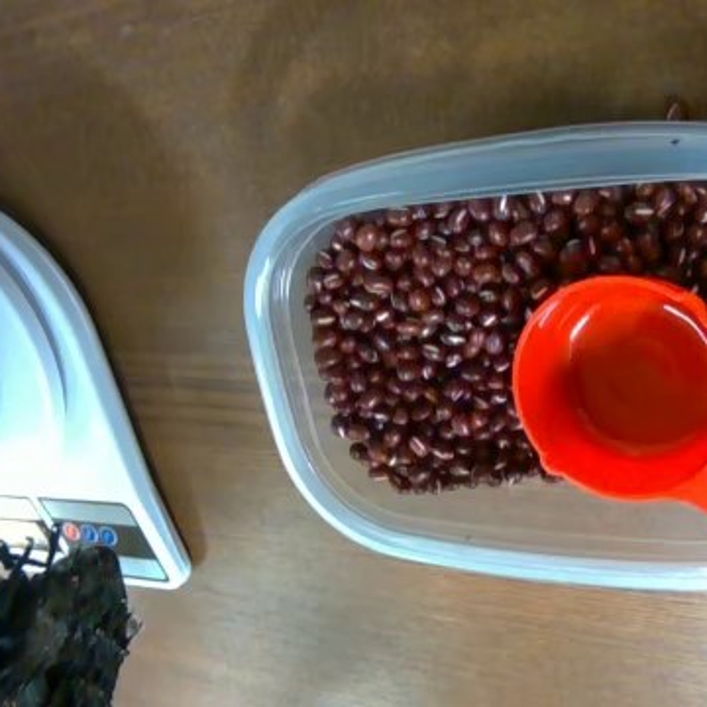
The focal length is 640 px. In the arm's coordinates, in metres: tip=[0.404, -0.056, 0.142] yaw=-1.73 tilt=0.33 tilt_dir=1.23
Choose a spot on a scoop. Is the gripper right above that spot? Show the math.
Scoop: at (629, 374)
Where the gripper would land: (549, 359)
Gap right in the picture ≈ 0.022 m
Gap up in the picture ≈ -0.004 m
Picture right, in the arm's axes = (cos(yaw), sin(yaw)) = (cos(-1.73), sin(-1.73)) = (-0.159, -0.987)
Picture up, in the arm's axes = (-sin(yaw), cos(yaw)) = (0.987, -0.159)
Move = gap right × picture right + gap up × picture up = 0.022 × (-0.159, -0.987) + (-0.004) × (0.987, -0.159) = (-0.007, -0.021) m
Goal = tip + move = (0.404, -0.056) + (-0.007, -0.021) = (0.397, -0.077) m
Distance to move = √((-0.007)² + (-0.021)²) = 0.022 m
Lined up (within 0.02 m)? 0.022 ≥ 0.02, so no
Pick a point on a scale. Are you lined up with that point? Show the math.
Scale: at (57, 472)
Where the gripper would land: (549, 359)
Gap right in the picture ≈ -0.254 m
Gap up in the picture ≈ -0.110 m
Picture right, in the arm's axes = (cos(yaw), sin(yaw)) = (cos(-1.73), sin(-1.73)) = (-0.159, -0.987)
Picture up, in the arm's axes = (-sin(yaw), cos(yaw)) = (0.987, -0.159)
Move = gap right × picture right + gap up × picture up = -0.254 × (-0.159, -0.987) + (-0.110) × (0.987, -0.159) = (-0.068, 0.268) m
Goal = tip + move = (0.404, -0.056) + (-0.068, 0.268) = (0.336, 0.212) m
Distance to move = √((-0.068)² + 0.268²) = 0.276 m
Lined up (within 0.02 m)? 0.276 ≥ 0.02, so no
